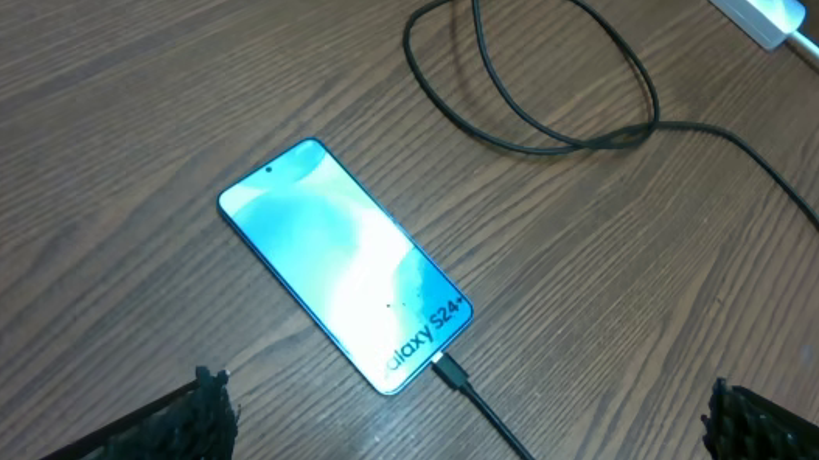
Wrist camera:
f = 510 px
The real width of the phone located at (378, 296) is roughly 0.07 meters.
